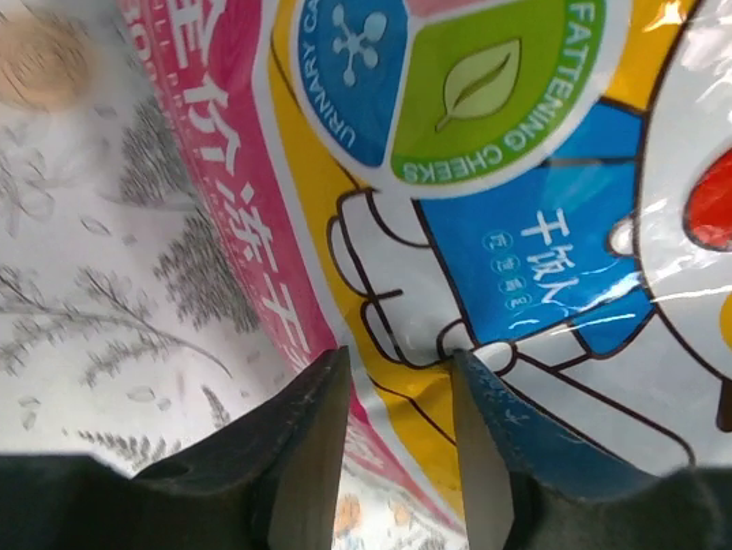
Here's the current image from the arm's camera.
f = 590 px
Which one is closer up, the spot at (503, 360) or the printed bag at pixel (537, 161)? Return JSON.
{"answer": "printed bag at pixel (537, 161)"}
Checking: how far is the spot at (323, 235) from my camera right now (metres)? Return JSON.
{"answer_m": 0.136}
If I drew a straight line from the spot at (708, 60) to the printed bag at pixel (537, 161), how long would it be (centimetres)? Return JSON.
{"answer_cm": 3.3}
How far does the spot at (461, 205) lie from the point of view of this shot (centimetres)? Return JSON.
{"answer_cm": 11.9}
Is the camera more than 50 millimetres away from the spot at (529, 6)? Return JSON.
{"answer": true}
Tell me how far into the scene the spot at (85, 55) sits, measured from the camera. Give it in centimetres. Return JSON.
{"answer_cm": 19.2}
